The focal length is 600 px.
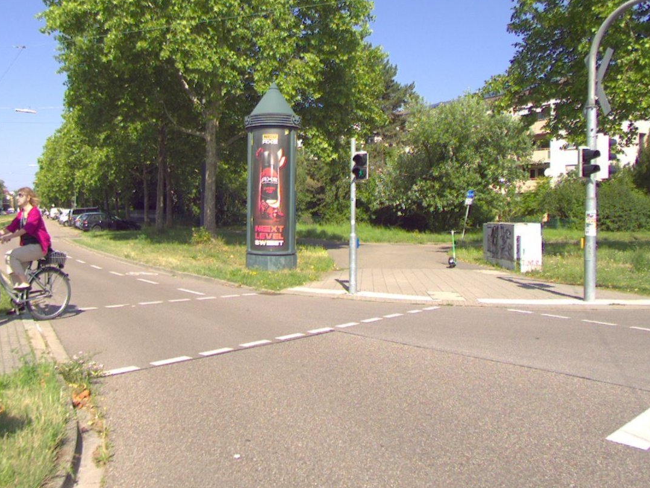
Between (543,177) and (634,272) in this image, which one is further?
(543,177)

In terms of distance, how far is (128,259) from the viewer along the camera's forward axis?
62.6 ft

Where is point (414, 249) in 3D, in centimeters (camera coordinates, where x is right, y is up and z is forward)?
(396, -22, 2837)

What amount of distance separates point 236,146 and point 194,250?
30.5ft

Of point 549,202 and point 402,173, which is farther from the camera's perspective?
point 549,202

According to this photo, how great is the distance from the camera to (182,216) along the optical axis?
6159cm

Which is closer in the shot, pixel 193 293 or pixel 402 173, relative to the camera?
pixel 193 293

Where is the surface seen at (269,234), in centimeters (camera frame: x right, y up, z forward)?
(-160, 26, 1709)

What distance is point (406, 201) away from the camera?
39.9 metres

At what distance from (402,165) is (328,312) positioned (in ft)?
105

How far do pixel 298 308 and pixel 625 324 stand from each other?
15.8 feet

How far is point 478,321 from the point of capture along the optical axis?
9.63 metres

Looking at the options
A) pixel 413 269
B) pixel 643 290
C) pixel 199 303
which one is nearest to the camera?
pixel 199 303

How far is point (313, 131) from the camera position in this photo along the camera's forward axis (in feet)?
76.2

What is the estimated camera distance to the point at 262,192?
17.1 meters

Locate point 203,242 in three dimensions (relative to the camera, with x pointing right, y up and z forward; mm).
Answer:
(-4889, 52, 23717)

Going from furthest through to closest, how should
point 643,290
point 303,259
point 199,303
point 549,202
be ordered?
point 549,202
point 303,259
point 643,290
point 199,303

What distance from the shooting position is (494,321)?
9.54m

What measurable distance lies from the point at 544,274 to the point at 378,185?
93.3 feet

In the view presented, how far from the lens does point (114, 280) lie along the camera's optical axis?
13530 millimetres

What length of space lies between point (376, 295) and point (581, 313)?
3.66 m

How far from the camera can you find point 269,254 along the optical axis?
17.1 meters

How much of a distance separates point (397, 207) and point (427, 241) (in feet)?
35.5
